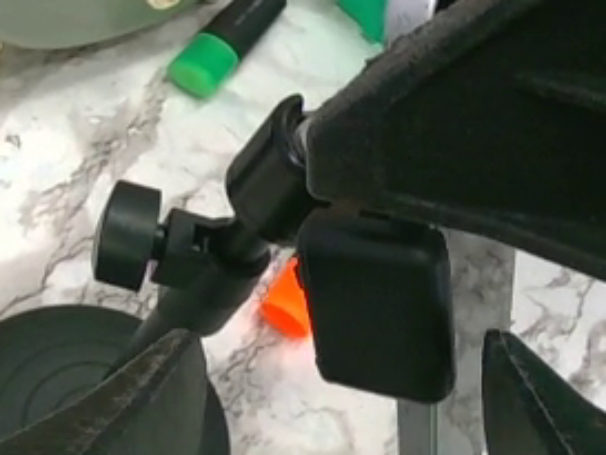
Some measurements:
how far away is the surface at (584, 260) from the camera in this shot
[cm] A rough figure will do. 11 centimeters
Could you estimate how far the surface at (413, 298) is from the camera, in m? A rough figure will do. 0.14 meters
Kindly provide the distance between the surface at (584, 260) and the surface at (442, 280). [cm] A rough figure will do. 3 centimeters
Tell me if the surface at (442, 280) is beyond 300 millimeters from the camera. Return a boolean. false
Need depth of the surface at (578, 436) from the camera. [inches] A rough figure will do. 4 inches
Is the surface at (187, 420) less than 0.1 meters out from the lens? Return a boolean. false
